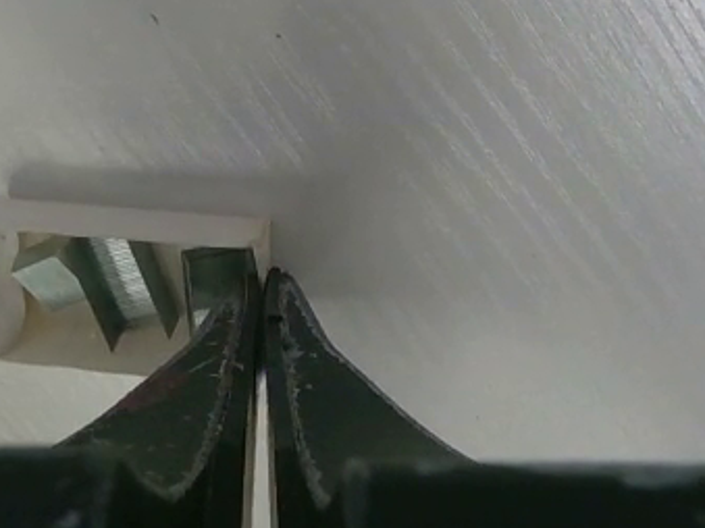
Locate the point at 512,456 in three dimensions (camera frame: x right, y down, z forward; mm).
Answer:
(30, 37, 164)

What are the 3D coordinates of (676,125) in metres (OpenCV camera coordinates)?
(0.052, -0.022, 0.133)

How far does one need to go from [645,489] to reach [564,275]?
0.374 feet

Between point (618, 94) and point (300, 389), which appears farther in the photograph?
point (618, 94)

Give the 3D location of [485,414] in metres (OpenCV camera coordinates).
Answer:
(0.025, 0.028, 0.161)

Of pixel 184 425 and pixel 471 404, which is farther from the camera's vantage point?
pixel 471 404

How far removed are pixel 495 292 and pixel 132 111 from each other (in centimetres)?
7.3

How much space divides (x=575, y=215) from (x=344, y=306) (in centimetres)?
4.4

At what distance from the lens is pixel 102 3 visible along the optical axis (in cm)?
13.3

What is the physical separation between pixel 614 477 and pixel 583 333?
11.9 centimetres

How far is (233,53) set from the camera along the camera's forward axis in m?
0.135

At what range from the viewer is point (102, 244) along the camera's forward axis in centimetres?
14.4

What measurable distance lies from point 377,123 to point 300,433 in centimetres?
7.0

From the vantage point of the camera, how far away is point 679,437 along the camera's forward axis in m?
0.158

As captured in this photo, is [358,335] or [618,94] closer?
[618,94]

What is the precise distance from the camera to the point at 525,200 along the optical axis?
0.463 ft

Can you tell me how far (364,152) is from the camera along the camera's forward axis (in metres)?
0.140

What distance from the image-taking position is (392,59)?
133 mm

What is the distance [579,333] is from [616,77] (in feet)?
0.153

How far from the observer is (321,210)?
0.146m

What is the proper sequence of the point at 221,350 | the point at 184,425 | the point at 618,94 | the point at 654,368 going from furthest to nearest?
1. the point at 654,368
2. the point at 618,94
3. the point at 221,350
4. the point at 184,425

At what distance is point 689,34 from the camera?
127 millimetres

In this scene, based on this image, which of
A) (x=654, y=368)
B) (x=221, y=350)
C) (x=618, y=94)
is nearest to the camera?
(x=221, y=350)
